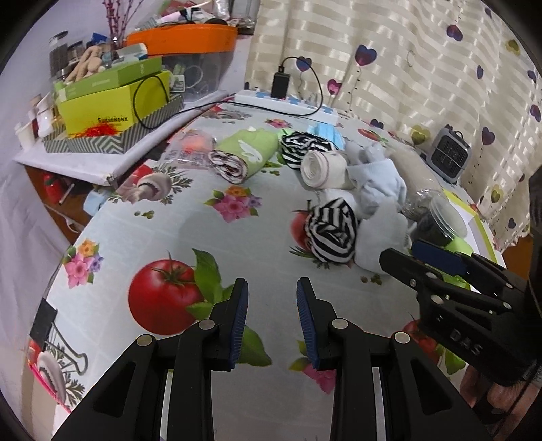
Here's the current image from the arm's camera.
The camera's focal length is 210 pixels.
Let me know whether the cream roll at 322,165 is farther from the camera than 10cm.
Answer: Yes
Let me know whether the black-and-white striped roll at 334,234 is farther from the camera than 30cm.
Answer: No
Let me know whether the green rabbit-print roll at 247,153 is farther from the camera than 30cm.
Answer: No
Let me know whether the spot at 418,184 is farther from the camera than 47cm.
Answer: No
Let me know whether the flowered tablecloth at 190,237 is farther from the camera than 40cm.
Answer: No
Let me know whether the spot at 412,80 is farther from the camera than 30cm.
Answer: Yes
